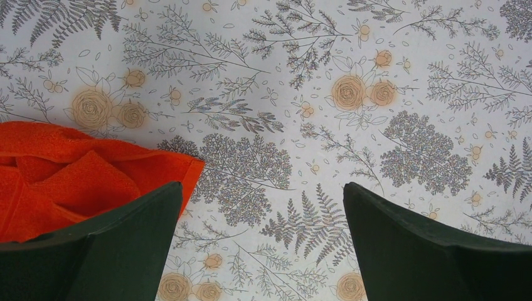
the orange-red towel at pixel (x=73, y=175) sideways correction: Left 17.0 cm
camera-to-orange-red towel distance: 23.8 cm
